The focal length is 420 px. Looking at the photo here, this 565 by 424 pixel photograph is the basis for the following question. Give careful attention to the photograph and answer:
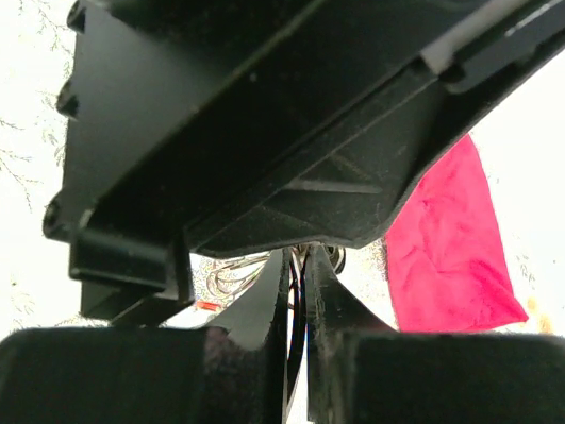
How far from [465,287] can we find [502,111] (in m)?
0.299

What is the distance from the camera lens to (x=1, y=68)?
1.295ft

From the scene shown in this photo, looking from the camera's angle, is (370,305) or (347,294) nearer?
(347,294)

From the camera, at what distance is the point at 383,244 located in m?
0.527

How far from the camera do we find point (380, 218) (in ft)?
0.389

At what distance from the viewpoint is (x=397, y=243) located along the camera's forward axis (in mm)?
519

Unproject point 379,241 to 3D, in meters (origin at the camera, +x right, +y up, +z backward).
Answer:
(0.124, -0.038, -0.527)

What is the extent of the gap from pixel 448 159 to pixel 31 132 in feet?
1.638

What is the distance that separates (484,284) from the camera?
564mm

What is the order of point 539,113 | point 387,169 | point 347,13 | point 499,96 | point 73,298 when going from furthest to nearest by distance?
point 539,113 → point 73,298 → point 387,169 → point 499,96 → point 347,13

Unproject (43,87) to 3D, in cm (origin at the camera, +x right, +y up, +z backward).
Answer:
(-23.0, 12.0, -40.6)

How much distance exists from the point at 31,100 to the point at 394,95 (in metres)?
0.441

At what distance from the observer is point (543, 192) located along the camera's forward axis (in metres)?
0.635

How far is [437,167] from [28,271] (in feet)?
1.605

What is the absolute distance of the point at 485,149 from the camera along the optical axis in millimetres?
654

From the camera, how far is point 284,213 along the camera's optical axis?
0.096 meters

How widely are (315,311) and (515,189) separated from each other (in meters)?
0.690

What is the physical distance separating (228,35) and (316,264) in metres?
0.086

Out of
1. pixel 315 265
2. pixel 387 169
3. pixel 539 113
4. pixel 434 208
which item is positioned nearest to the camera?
pixel 387 169

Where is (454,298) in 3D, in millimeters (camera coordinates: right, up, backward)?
(225, -112, -534)

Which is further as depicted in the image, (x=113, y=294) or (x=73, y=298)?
(x=73, y=298)

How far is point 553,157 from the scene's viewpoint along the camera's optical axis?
60.1cm
